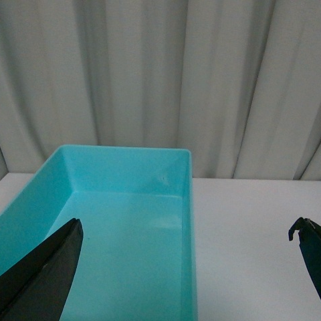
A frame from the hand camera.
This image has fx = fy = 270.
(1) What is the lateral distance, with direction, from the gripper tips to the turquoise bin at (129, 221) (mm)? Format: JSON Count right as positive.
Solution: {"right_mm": -64}
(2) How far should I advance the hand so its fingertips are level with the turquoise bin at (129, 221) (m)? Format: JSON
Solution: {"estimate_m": 0.274}
